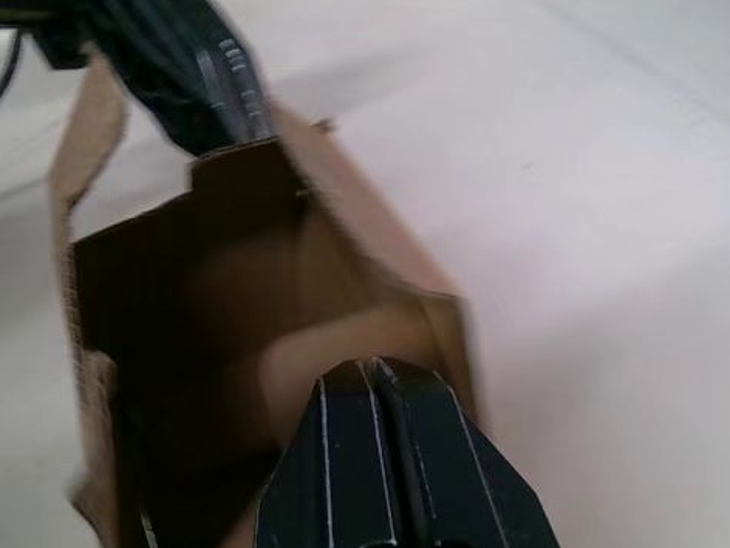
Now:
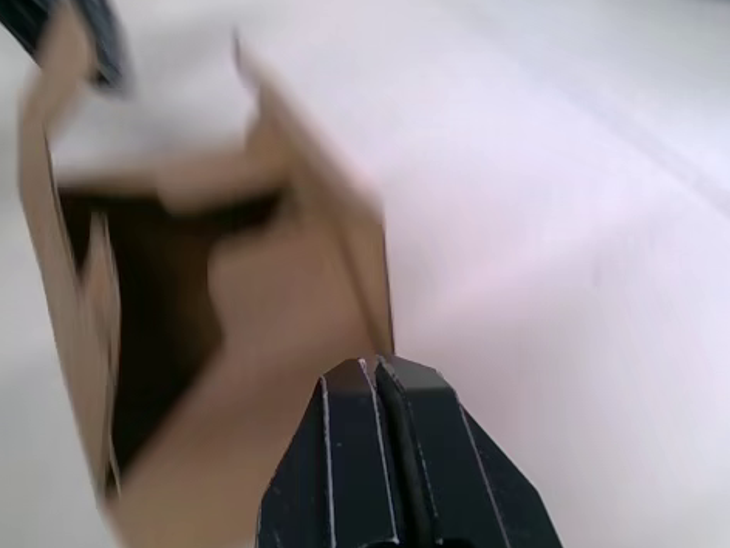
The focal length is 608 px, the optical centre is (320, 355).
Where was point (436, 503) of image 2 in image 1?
on the gripper
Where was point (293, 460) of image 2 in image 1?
on the gripper
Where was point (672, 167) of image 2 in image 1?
out of view
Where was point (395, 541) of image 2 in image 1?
on the gripper
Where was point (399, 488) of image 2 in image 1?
on the gripper
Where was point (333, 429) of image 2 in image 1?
on the gripper
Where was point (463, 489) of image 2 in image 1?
on the gripper
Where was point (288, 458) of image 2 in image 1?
on the gripper
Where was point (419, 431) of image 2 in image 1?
on the gripper
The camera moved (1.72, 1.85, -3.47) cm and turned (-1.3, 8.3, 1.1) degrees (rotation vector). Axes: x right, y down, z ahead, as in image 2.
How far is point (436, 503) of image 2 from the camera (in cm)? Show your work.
Match in image 1: it moves with the camera, so can't triangulate
Depth by eye ≈ 6.2 cm
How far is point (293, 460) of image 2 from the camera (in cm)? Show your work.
Match in image 1: it moves with the camera, so can't triangulate
Depth by eye ≈ 6.9 cm
